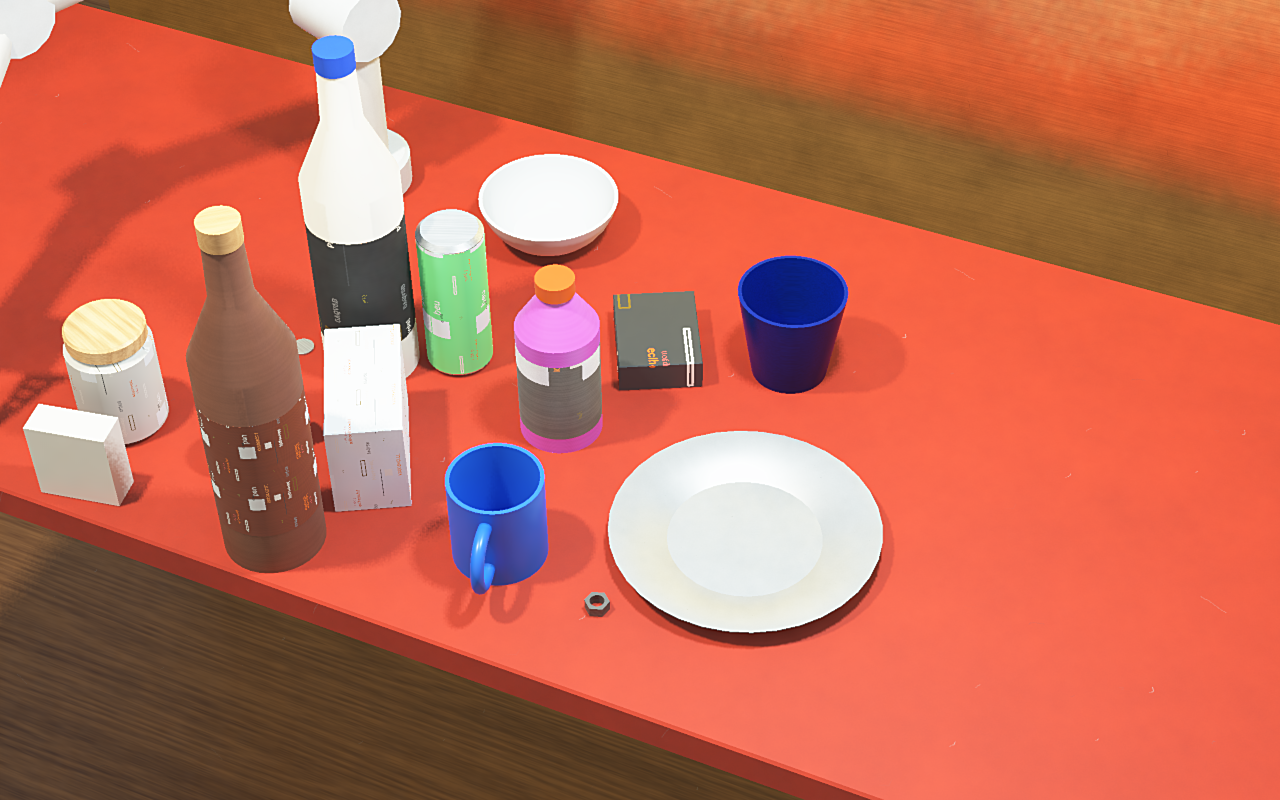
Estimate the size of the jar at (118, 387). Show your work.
Physical span: about 11.2 cm
Edge pixels: (97, 301), (132, 442)
Apparent span = sqrt((132 - 97)^2 + (442 - 301)^2) = 145 px
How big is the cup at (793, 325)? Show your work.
Physical span: about 10.9 cm
Edge pixels: (793, 256), (793, 393)
Apparent span = 393 - 256 = 137 px
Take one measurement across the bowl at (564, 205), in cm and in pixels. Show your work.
Physical span: about 11.7 cm
Edge pixels: (479, 205), (616, 205)
Apparent span = 616 - 479 = 137 px
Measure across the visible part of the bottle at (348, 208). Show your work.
Physical span: about 7.3 cm
Edge pixels: (304, 214), (402, 202)
Apparent span = sqrt((402 - 304)^2 + (214 - 202)^2) = 99 px
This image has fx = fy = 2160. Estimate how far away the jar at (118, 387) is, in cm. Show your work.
Depth = focal length * physical span / apparent span = 2160 * 11.2 / 145 = 166.8 cm
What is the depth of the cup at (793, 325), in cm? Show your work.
Depth = focal length * physical span / apparent span = 2160 * 10.9 / 137 = 171.9 cm
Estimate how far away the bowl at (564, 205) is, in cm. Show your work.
Depth = focal length * physical span / apparent span = 2160 * 11.7 / 137 = 184.5 cm
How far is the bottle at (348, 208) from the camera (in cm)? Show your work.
Depth = focal length * physical span / apparent span = 2160 * 7.3 / 99 = 159.3 cm
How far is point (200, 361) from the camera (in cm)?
146.0
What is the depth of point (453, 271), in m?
1.658
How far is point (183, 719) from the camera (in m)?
2.539
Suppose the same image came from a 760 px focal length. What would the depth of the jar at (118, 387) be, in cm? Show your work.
Depth = focal length * physical span / apparent span = 760 * 11.2 / 145 = 58.7 cm
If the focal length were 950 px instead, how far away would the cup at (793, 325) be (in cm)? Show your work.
Depth = focal length * physical span / apparent span = 950 * 10.9 / 137 = 75.6 cm
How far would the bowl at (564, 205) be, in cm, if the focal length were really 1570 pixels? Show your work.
Depth = focal length * physical span / apparent span = 1570 * 11.7 / 137 = 134.1 cm
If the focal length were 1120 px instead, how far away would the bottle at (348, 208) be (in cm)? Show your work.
Depth = focal length * physical span / apparent span = 1120 * 7.3 / 99 = 82.6 cm
